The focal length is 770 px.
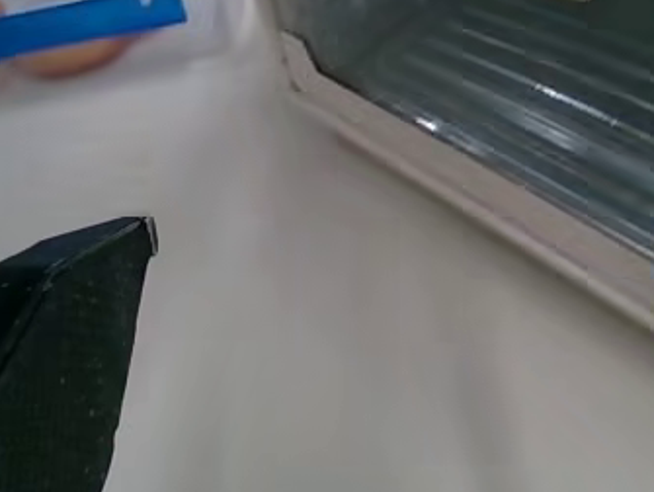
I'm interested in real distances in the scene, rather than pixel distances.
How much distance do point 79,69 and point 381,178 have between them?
0.23m

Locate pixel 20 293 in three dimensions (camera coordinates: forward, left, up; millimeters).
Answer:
(75, 29, -4)

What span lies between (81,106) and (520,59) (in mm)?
261

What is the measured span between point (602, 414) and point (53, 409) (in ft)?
0.66

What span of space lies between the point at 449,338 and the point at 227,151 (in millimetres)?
169

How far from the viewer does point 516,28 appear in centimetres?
33.7

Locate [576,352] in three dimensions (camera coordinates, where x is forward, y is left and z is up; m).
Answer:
(0.253, -0.085, -0.036)

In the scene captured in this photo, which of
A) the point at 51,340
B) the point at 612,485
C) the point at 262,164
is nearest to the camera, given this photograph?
the point at 51,340

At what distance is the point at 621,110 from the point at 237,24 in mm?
274

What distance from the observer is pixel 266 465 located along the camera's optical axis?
0.25 m

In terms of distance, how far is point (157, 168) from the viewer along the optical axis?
388mm

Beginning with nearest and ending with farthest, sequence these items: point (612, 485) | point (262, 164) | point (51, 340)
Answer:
point (51, 340)
point (612, 485)
point (262, 164)

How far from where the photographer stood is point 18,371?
6.9 centimetres

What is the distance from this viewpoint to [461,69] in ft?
1.08

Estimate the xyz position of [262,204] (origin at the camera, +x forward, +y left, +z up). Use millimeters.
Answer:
(347, 29, 20)

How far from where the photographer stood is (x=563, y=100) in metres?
0.30

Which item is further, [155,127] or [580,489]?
[155,127]

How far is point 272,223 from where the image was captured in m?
0.34

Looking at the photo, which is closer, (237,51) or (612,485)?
(612,485)

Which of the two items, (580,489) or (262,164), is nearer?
(580,489)

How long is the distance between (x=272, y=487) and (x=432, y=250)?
0.11m

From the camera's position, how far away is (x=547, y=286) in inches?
10.87

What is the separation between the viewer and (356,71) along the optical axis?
0.34 metres
